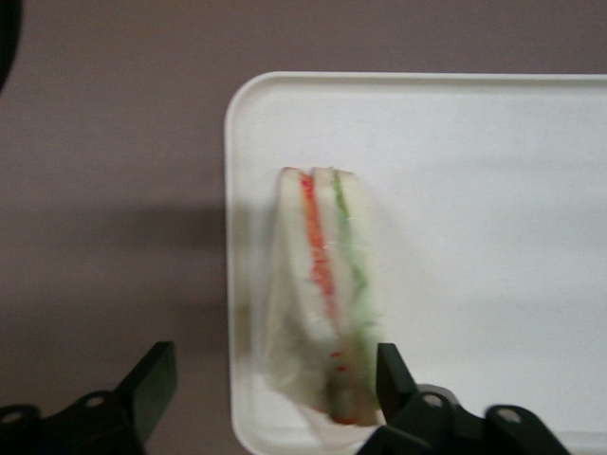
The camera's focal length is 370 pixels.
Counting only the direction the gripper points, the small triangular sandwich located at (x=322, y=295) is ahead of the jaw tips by 22 mm.
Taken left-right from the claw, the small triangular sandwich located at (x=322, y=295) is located 21 mm right.
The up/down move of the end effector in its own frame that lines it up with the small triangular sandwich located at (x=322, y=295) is 18 mm up.
